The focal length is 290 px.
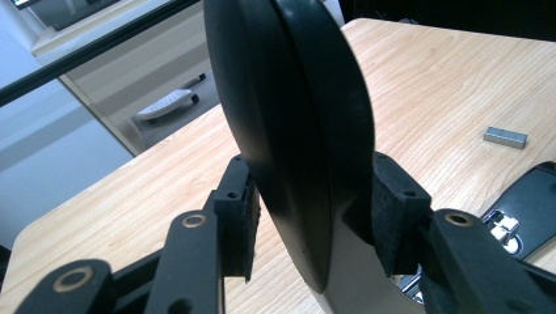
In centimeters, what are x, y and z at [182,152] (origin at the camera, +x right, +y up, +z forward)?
(-16.7, 0.8, 49.6)

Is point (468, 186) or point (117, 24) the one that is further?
point (117, 24)

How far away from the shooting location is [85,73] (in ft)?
4.013

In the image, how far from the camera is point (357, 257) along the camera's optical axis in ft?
0.269

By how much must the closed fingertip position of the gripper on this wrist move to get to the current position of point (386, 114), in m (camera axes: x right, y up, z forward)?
(0.139, 0.066, 0.279)

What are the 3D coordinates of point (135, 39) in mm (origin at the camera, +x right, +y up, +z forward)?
(-647, 531, 1282)

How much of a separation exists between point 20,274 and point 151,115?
1.609 meters

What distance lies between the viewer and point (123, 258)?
0.368 m

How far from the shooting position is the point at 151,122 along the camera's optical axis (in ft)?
6.483

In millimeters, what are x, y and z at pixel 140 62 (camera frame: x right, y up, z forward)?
(-650, 449, 1339)

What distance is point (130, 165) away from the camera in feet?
1.724

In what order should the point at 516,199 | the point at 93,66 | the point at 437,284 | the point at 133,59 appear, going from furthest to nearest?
the point at 133,59 > the point at 93,66 > the point at 516,199 > the point at 437,284

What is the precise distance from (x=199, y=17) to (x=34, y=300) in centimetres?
157.7

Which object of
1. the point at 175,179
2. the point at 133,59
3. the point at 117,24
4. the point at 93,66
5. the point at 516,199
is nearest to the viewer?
the point at 516,199

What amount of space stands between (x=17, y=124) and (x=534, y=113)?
1.557m

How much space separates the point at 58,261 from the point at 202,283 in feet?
1.591

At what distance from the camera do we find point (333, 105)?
0.060 metres

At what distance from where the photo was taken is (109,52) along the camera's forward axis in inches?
48.91

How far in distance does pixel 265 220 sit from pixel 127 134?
4.788ft

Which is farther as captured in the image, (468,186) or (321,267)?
(468,186)

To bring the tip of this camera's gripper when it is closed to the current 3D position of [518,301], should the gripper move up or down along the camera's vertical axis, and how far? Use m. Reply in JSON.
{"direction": "down", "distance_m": 0.016}

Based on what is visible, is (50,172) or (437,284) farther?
(50,172)

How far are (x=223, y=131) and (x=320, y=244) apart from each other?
0.441 metres

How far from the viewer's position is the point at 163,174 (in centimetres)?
47.0

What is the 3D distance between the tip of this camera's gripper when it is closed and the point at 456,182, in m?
0.245

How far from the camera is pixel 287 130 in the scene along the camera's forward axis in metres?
0.062

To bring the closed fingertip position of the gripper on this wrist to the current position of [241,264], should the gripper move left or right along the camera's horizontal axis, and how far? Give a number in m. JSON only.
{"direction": "left", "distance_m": 0.020}
